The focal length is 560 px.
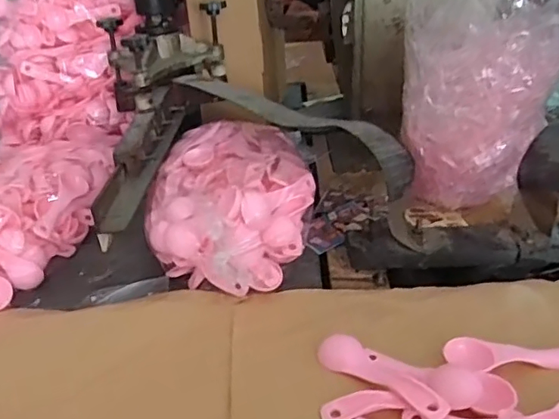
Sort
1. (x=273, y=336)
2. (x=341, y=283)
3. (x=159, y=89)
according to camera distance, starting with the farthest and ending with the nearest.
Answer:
(x=159, y=89) > (x=341, y=283) > (x=273, y=336)

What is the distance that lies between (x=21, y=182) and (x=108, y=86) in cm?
26.4

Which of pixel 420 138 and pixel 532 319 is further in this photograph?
pixel 420 138

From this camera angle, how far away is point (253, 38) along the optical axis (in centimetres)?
79.6

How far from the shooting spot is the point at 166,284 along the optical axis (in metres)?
0.54

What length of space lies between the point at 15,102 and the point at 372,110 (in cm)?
52.7

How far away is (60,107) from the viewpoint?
0.85 meters

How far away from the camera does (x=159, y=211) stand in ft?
1.80

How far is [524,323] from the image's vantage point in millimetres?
486

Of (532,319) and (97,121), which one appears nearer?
(532,319)

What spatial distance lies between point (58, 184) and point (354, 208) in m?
0.34

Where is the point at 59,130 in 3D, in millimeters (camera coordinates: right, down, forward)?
(-331, -119, 816)

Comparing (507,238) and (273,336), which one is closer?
(273,336)

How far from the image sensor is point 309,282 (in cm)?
55.2

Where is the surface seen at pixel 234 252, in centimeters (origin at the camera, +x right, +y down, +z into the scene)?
(-4.2, 4.0, 51.6)

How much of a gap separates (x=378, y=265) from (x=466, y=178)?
0.12 metres

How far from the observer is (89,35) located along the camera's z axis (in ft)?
2.72

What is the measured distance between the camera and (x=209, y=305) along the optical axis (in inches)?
20.38

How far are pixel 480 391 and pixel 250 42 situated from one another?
0.57 meters

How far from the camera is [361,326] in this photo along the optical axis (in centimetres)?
50.8

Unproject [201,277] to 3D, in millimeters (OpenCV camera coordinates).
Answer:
(-77, 67, 543)

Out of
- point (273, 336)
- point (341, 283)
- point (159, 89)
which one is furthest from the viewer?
point (159, 89)

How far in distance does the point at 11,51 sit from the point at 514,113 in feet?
2.38
